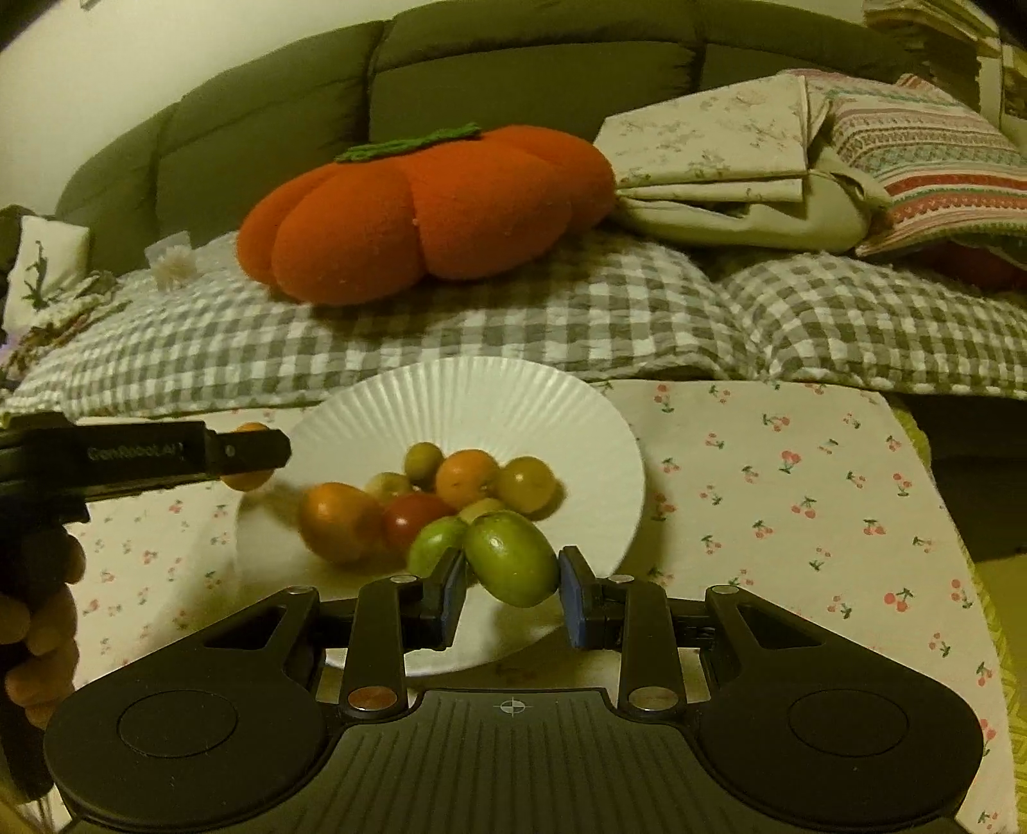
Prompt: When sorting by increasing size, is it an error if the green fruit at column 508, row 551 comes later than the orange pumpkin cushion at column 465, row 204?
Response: Yes.

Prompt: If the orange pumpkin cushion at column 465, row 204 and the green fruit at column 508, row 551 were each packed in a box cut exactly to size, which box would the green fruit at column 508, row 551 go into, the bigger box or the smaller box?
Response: The smaller box.

